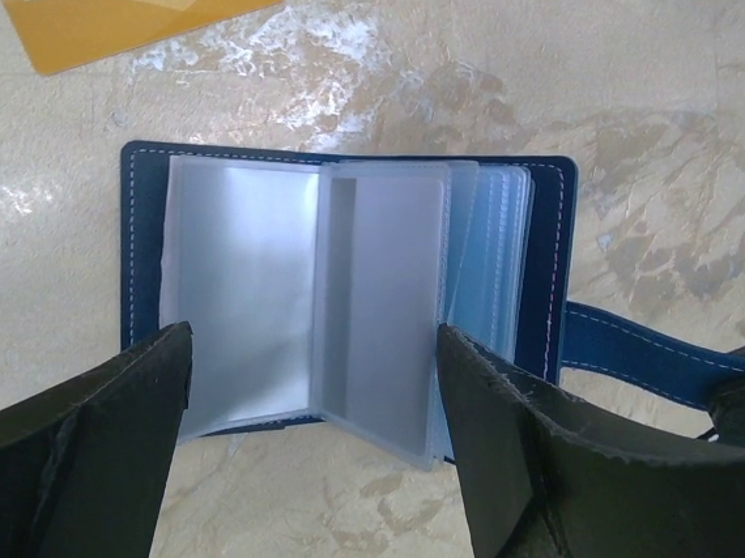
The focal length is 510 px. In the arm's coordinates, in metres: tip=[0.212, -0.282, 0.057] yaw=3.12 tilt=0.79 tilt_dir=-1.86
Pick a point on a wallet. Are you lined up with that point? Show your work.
Wallet: at (315, 269)
Spot straight below the gripper: (289, 310)
Error right in the picture ≈ 0.010 m
Error up in the picture ≈ 0.014 m
Picture right, in the arm's axes = (cos(yaw), sin(yaw)) = (cos(3.12), sin(3.12)) = (-1.000, 0.022)
Picture up, in the arm's axes = (-sin(yaw), cos(yaw)) = (-0.022, -1.000)
Move = error right * picture right + error up * picture up = 0.010 * (-1.000, 0.022) + 0.014 * (-0.022, -1.000) = (-0.010, -0.014) m
Target = tip + move = (0.212, -0.282) + (-0.010, -0.014) = (0.202, -0.296) m
Distance to move = sqrt((-0.010)^2 + (-0.014)^2) = 0.017 m
Lined up (within 0.02 m)? 0.017 < 0.02, so yes
